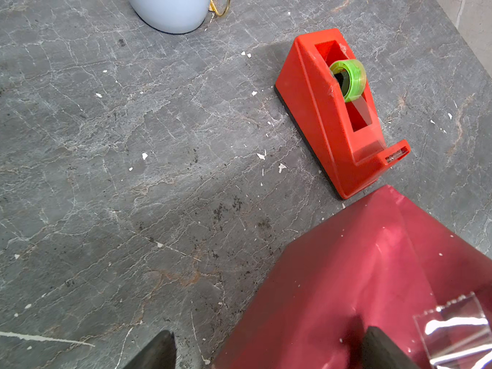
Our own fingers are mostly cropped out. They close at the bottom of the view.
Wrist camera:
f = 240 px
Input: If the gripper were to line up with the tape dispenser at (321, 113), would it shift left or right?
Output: right
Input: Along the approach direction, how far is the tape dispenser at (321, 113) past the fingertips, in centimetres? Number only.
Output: 19.8
